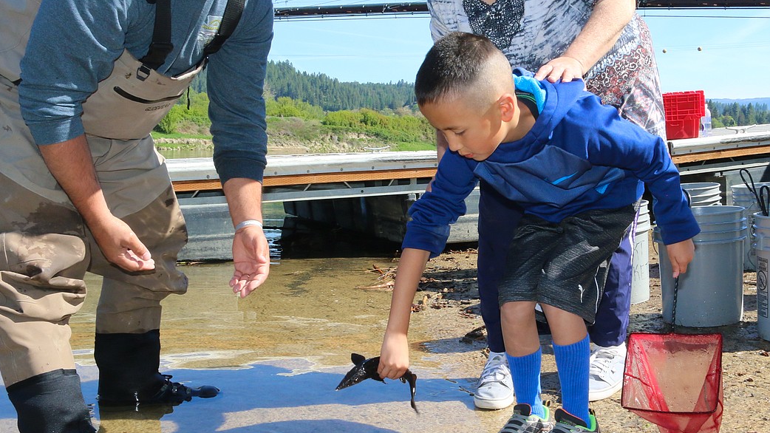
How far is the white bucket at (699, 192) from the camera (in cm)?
578.1
